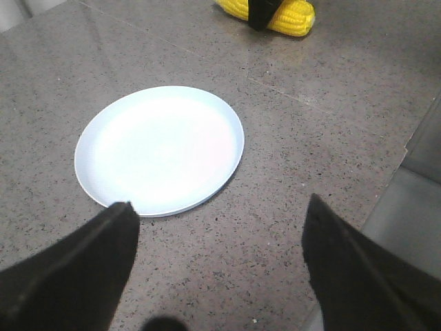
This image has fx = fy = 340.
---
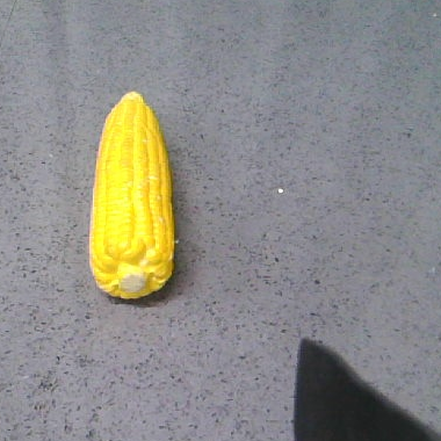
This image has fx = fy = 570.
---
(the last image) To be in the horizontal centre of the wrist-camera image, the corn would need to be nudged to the right.
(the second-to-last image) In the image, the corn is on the right.
